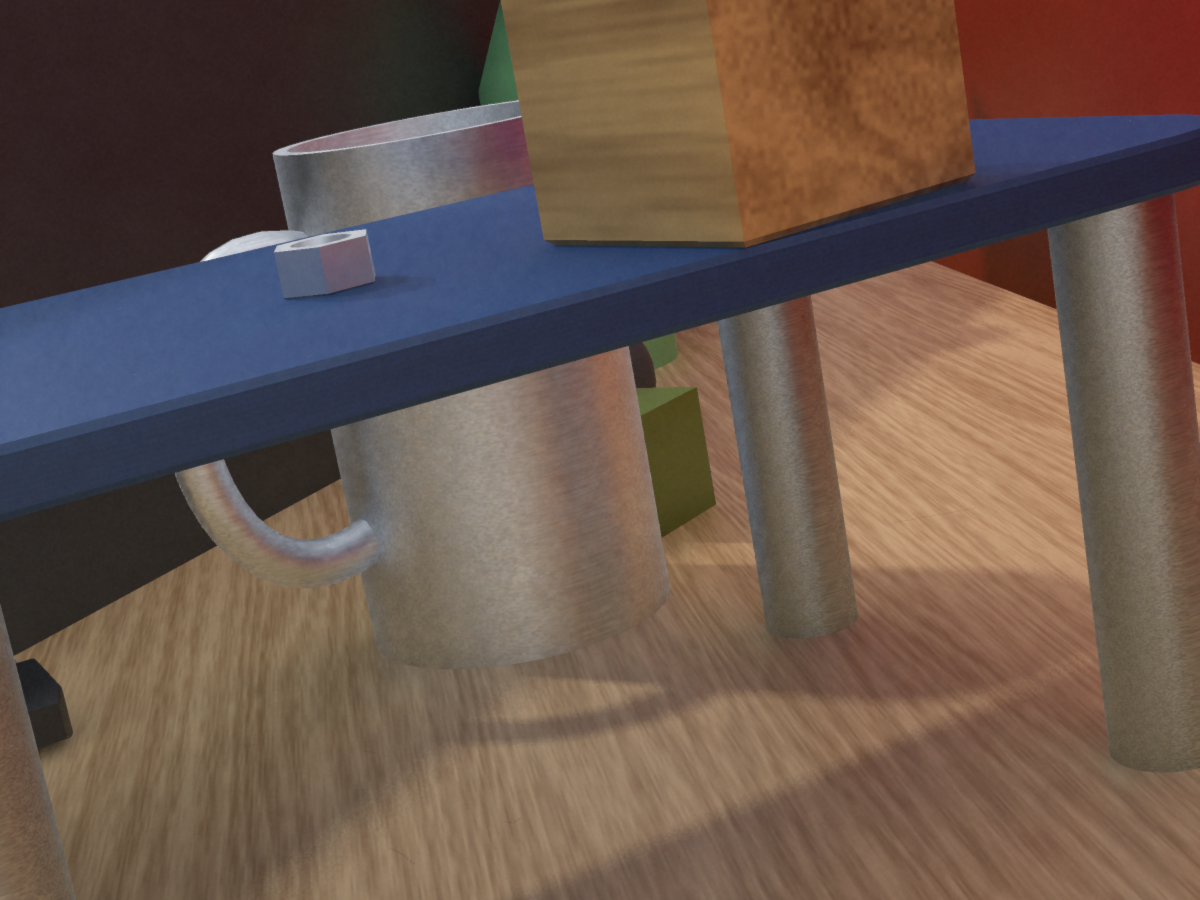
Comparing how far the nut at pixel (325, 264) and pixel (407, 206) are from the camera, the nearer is the nut at pixel (325, 264).
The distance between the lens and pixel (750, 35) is 0.247 m.
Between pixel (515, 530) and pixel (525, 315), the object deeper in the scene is pixel (515, 530).
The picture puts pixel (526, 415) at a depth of 0.394 m.
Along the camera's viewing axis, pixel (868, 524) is 0.455 m out.
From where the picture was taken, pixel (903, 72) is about 0.263 m away.
